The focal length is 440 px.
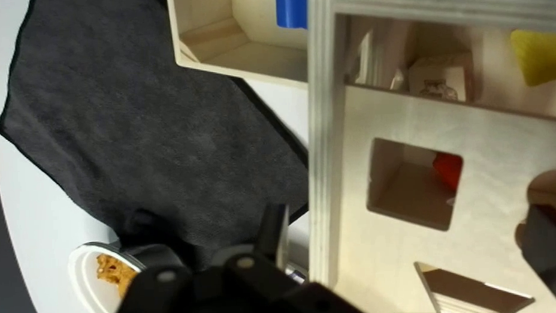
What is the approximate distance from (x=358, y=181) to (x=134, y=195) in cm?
36.0

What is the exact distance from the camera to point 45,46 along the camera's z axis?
443mm

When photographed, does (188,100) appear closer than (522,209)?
No

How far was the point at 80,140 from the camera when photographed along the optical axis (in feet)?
1.593

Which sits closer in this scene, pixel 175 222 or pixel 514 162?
pixel 514 162

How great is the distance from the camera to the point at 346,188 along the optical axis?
17.9cm

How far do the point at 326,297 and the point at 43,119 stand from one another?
48.6cm

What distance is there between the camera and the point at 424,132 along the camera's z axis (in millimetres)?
157

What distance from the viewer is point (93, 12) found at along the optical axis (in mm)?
394

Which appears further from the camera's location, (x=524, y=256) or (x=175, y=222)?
(x=175, y=222)

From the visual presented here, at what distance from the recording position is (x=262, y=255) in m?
0.124

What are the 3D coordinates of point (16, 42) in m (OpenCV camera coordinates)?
(-0.254, -0.111, 0.460)

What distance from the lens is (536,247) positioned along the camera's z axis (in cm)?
14.0

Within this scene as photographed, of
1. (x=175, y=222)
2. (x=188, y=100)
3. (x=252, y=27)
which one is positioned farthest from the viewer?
(x=175, y=222)

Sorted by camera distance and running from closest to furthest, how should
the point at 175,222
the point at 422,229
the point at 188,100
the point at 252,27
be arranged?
the point at 422,229 → the point at 252,27 → the point at 188,100 → the point at 175,222

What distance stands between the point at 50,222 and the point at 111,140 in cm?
22.4

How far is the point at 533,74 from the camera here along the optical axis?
0.666 feet

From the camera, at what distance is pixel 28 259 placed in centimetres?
69.8

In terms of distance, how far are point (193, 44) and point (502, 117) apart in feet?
0.662

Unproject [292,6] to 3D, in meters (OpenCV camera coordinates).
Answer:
(0.009, -0.089, 0.263)

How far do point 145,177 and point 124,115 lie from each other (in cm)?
6.6

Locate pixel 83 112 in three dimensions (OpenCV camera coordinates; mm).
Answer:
(-192, -43, 461)

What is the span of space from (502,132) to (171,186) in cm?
35.7
